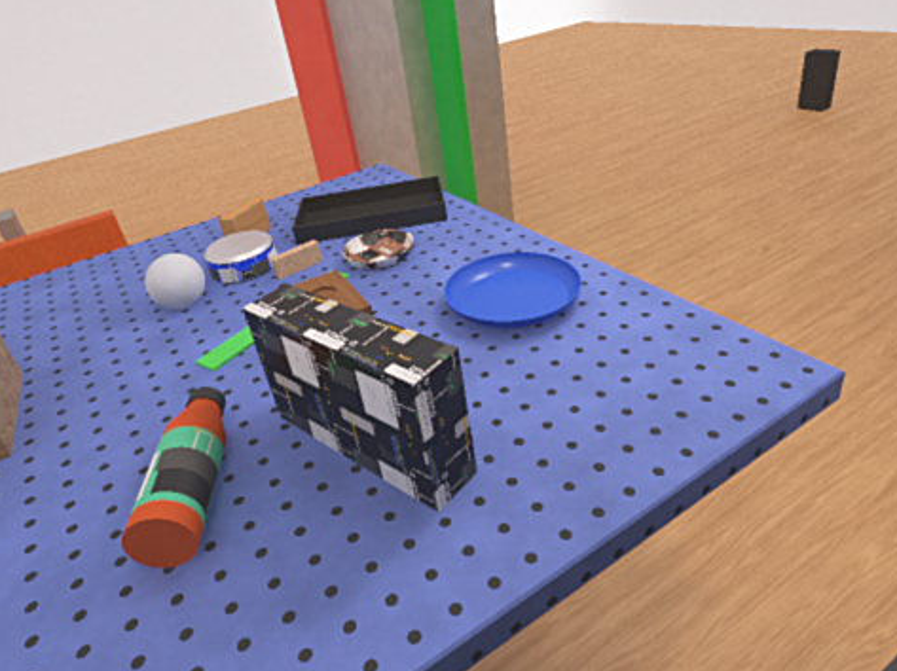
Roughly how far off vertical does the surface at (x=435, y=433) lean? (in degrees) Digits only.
0
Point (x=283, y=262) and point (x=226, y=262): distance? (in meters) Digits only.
0.066
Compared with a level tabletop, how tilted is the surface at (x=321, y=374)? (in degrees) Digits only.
90
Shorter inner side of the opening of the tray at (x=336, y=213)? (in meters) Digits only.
0.106
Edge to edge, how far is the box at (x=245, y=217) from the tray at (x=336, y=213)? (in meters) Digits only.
0.046
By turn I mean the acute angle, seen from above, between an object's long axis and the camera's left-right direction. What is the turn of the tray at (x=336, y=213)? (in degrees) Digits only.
5
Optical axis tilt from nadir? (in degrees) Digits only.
56
